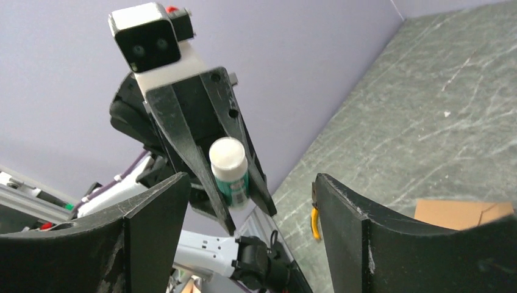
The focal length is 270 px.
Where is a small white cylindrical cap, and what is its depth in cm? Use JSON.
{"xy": [227, 152], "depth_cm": 13.5}
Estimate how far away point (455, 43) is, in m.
0.579
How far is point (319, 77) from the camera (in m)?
0.784
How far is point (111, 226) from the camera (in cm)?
7.5
